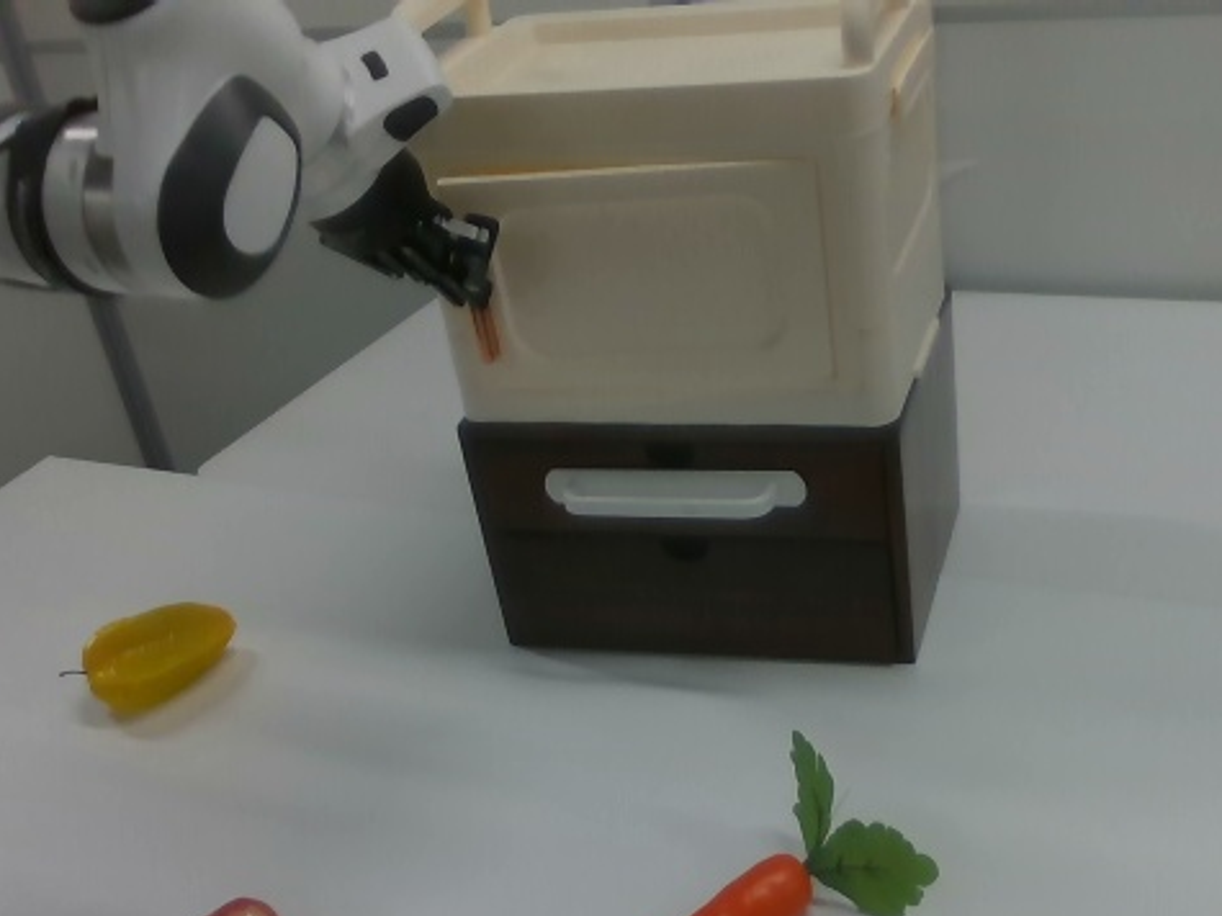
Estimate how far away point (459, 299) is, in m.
1.101
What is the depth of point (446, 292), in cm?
108.6
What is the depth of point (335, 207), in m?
0.915
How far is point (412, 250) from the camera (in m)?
0.999
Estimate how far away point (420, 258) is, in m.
1.007
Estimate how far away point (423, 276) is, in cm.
106.0
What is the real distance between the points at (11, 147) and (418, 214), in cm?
24.0
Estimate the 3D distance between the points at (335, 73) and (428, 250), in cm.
15.5
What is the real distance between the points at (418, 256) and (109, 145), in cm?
24.7
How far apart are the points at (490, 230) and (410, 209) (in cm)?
5.8
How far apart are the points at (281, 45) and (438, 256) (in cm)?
21.3
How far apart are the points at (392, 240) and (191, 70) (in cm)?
20.0
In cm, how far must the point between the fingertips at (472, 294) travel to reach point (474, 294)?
2.3
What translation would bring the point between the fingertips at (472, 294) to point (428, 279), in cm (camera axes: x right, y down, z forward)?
-2.4, -0.3, -3.6
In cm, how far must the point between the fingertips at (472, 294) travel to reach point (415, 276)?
5.2
